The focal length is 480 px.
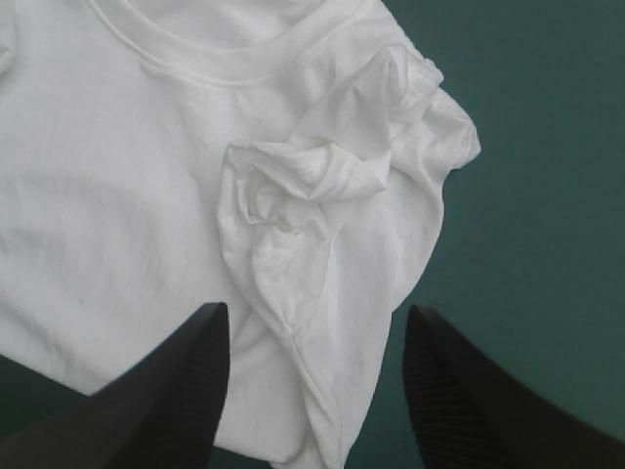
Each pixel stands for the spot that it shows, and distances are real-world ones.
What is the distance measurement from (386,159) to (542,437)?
22.5 centimetres

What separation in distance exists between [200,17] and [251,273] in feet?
0.536

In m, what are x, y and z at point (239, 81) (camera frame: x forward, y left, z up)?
(0.302, 0.045, 0.082)

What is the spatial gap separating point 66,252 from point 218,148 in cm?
11.4

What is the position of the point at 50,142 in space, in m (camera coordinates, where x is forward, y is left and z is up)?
(0.304, 0.163, 0.044)

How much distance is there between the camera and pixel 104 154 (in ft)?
0.996

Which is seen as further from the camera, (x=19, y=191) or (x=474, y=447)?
(x=19, y=191)

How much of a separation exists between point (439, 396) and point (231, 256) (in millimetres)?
218

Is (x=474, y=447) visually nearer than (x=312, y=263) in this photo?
Yes

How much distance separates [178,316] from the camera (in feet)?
0.986

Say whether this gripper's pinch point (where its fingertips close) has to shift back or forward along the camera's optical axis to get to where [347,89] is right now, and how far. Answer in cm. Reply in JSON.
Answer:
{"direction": "forward", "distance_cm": 14.4}

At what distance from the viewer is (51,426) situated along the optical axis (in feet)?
0.223

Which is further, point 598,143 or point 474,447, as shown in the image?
point 598,143

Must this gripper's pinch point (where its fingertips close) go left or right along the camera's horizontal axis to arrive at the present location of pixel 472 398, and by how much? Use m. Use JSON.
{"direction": "right", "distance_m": 0.025}

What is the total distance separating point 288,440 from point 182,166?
0.587ft

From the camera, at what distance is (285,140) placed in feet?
0.981

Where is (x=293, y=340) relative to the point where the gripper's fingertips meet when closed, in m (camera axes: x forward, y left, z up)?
(0.177, 0.012, -0.047)

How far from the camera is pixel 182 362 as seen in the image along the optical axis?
89 millimetres

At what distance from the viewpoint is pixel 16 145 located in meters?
0.304

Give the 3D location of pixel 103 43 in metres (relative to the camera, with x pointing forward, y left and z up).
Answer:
(0.305, 0.131, 0.106)

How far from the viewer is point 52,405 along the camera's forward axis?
0.991ft

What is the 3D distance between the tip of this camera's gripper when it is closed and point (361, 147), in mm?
174

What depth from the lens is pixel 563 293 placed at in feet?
0.979

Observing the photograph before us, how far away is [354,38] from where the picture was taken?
293mm

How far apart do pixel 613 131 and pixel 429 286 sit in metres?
0.148
